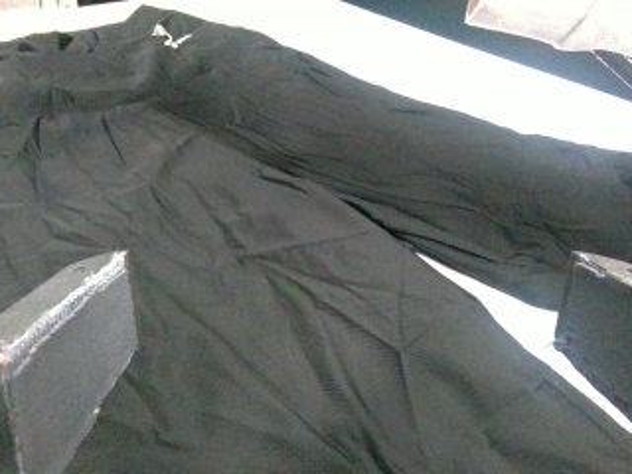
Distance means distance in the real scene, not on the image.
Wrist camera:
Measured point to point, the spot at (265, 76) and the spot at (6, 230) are 9 in apart.
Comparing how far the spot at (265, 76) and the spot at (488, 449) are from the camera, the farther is the spot at (265, 76).
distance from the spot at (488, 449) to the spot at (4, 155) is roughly 10 in
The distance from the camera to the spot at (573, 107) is 16 in.
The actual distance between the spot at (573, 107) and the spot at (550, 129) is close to 3 in.
